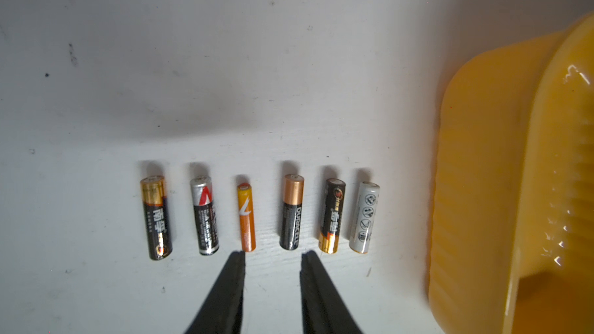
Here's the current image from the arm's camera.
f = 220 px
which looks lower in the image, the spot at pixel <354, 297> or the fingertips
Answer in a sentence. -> The spot at pixel <354, 297> is lower in the image.
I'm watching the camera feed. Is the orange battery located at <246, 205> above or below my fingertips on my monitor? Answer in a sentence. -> In the picture, the orange battery located at <246, 205> is above the fingertips.
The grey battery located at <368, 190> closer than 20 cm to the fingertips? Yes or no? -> yes
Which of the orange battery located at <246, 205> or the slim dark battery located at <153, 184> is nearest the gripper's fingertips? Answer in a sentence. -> The orange battery is the closer one.
